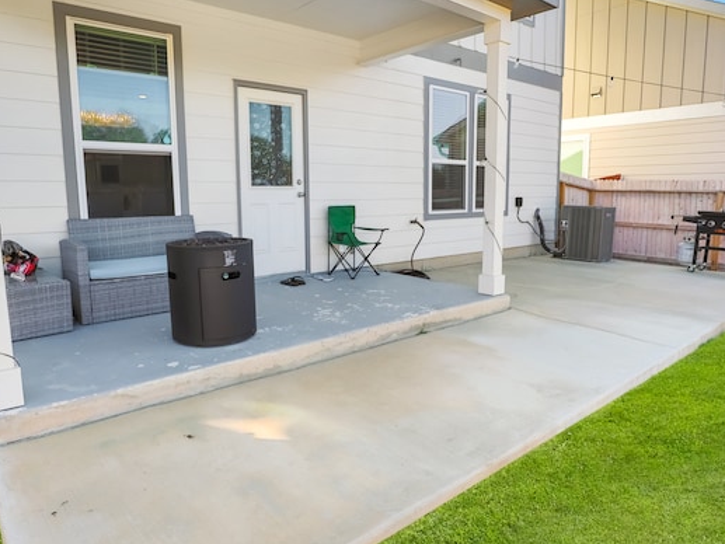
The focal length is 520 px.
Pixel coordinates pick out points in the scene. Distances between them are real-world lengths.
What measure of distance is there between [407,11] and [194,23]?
192cm

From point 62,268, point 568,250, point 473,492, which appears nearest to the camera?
point 473,492

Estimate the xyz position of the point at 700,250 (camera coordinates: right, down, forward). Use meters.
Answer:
(4.40, -0.29, 6.85)

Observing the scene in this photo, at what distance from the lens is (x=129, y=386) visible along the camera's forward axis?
266 cm

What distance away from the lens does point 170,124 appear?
445 centimetres

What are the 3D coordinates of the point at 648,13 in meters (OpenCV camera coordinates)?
(5.21, -4.72, 9.49)

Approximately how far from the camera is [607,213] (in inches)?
298

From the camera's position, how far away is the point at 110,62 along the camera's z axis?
162 inches

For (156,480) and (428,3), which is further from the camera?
(428,3)

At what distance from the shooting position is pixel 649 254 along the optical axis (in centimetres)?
785

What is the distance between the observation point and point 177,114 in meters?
4.47

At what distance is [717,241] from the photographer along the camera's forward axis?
7.16 m

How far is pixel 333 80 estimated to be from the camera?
5.56 m

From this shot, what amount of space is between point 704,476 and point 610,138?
9.65 meters

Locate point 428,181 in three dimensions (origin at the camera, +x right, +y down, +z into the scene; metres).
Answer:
(0.84, -1.16, 6.65)

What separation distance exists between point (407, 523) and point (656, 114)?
10162 mm

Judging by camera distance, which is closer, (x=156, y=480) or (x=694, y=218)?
(x=156, y=480)

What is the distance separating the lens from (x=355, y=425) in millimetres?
2545

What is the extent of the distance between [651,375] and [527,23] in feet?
19.7

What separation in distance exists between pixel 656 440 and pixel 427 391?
3.72 ft

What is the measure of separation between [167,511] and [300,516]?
0.48 m

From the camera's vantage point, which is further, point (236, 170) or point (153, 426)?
point (236, 170)

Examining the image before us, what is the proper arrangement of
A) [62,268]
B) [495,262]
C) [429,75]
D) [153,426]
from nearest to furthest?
[153,426]
[62,268]
[495,262]
[429,75]
